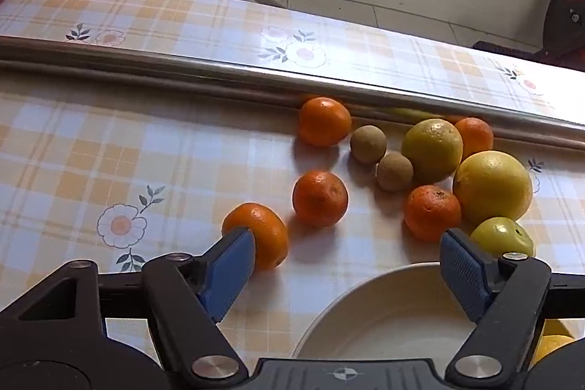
Which way, leftward or rightward in the camera's view, must the long metal tube at (x=80, y=61) be slid to knock into the small brown kiwi at (x=396, y=172)?
(A) rightward
(B) leftward
A

Taking the top-left corner as the origin, which would have the maximum y pixel coordinate, the small brown kiwi at (x=396, y=172) or the long metal tube at (x=80, y=61)?
(A) the small brown kiwi
(B) the long metal tube
A

If a cloth is pulled across the picture starting from the left edge, which gets covered first: the small brown kiwi at (x=396, y=172) or the long metal tube at (x=80, y=61)?
(A) the small brown kiwi
(B) the long metal tube
B

